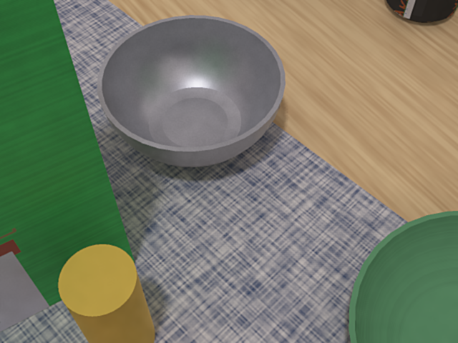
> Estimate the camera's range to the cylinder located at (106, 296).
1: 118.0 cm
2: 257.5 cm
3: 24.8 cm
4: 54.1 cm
3
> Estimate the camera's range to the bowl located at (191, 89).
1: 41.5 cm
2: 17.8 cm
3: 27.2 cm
1
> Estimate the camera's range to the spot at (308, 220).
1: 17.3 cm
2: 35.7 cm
2
